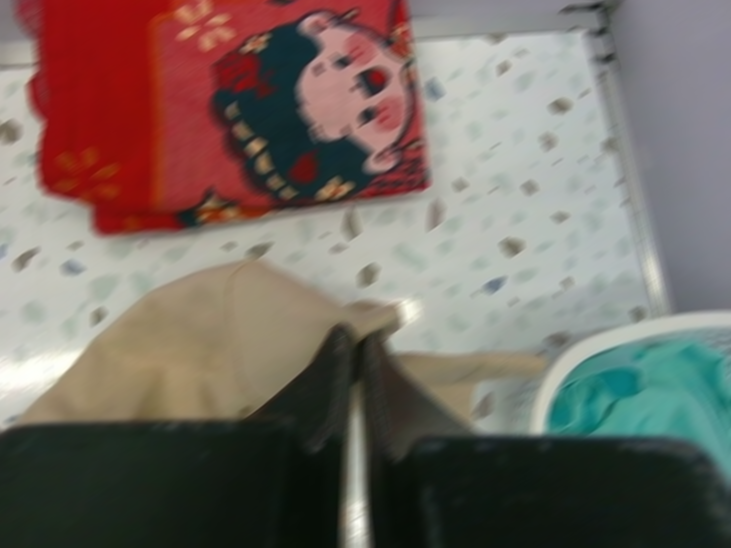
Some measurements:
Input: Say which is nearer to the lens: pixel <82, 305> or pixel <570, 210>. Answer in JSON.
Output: {"answer": "pixel <82, 305>"}
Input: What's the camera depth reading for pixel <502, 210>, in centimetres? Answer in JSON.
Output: {"answer_cm": 44.7}
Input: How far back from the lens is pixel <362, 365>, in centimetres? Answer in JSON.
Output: {"answer_cm": 11.6}
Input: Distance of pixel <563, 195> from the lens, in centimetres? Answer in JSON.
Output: {"answer_cm": 45.9}
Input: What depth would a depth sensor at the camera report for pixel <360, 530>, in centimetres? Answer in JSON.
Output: {"answer_cm": 10.9}
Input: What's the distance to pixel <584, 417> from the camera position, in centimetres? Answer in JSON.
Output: {"answer_cm": 40.2}
